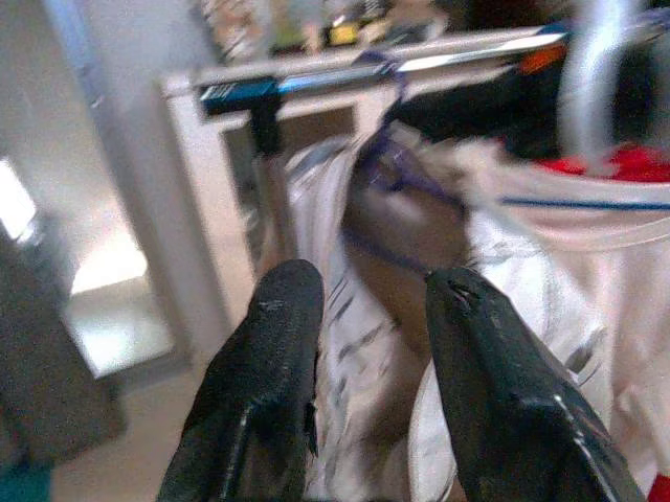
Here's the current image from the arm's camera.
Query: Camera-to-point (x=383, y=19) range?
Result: 1.005 m
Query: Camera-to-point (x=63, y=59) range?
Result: 0.868 m
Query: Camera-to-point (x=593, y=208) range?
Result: 0.383 m
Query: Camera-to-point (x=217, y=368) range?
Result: 0.063 m
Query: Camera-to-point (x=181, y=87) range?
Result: 0.625 m
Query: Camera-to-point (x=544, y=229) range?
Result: 0.411 m
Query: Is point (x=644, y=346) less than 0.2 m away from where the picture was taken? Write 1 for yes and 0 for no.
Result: 0
